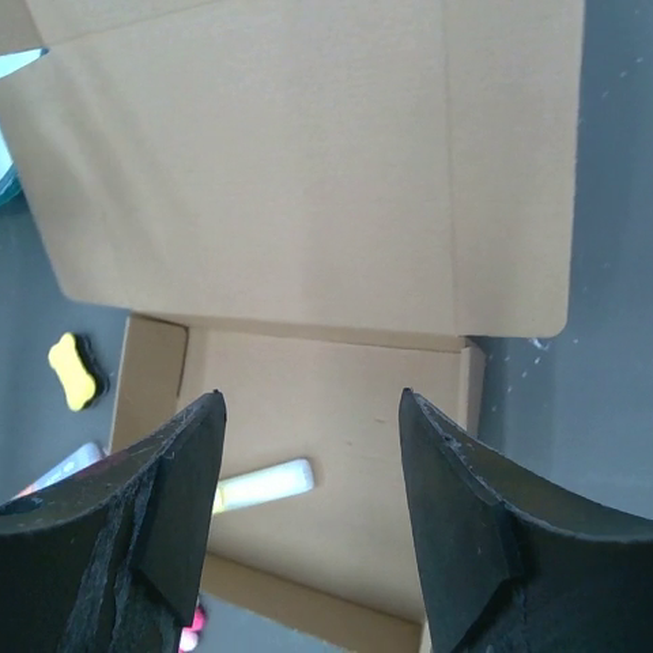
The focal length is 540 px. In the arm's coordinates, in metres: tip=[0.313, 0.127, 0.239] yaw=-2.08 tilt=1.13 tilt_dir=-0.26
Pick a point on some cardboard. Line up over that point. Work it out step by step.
Cardboard: pixel (317, 163)
Where the gripper would land: (474, 422)
Gap right in the image: about -0.053 m
Gap up in the image: about 0.134 m
Image right, in the arm's axes = (cos(yaw), sin(yaw)) = (cos(-2.08), sin(-2.08)) = (-0.487, -0.873)
Image up, in the arm's axes = (-sin(yaw), cos(yaw)) = (0.873, -0.487)
Move = gap right * image right + gap up * image up = -0.053 * (-0.487, -0.873) + 0.134 * (0.873, -0.487) = (0.143, -0.019) m
Goal = tip + move = (0.313, 0.127) + (0.143, -0.019) = (0.456, 0.108) m
Distance to move = sqrt(0.143^2 + (-0.019)^2) = 0.144 m
Lined up before the move (within 0.02 m)? 0.144 >= 0.02, so no
